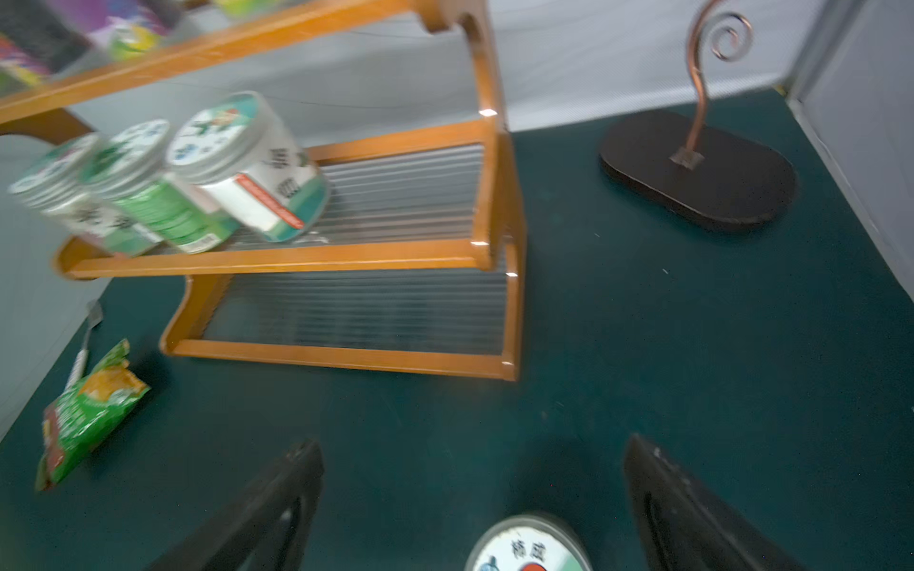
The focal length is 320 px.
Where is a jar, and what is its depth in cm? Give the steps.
Position in the image: (233, 151)
Edges: (223, 207), (285, 126)
Span in the image = √((285 − 223)² + (207 − 126)²) = 102 px
Real span ≈ 7.7 cm
Depth = focal length × real span ÷ span in the image = 320 × 7.7 ÷ 102 = 24.2 cm
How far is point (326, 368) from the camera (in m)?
0.405
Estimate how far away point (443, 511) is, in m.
0.297
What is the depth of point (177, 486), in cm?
37.4
